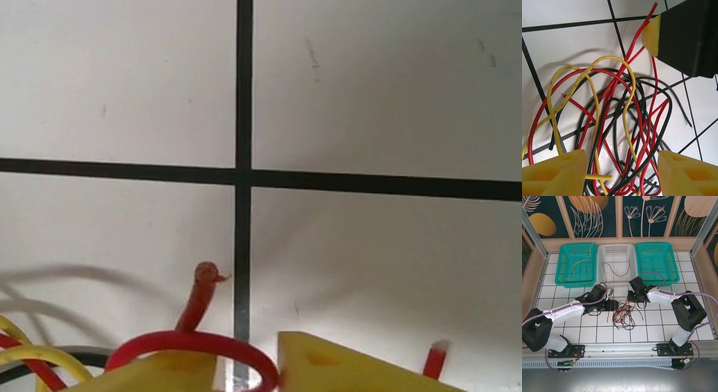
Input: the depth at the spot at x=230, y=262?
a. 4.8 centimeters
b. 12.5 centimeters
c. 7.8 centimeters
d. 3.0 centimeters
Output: b. 12.5 centimeters
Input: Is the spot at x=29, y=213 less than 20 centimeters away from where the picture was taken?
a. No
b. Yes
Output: b. Yes
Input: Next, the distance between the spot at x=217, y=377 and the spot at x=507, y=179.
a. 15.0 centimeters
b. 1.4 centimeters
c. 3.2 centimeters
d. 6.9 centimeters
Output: d. 6.9 centimeters
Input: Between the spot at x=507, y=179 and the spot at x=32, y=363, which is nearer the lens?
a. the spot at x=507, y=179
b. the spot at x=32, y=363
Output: a. the spot at x=507, y=179
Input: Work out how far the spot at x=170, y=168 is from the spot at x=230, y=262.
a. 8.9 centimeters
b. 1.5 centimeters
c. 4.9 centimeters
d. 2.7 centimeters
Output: d. 2.7 centimeters
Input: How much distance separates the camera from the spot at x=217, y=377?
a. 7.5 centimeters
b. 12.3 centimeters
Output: a. 7.5 centimeters
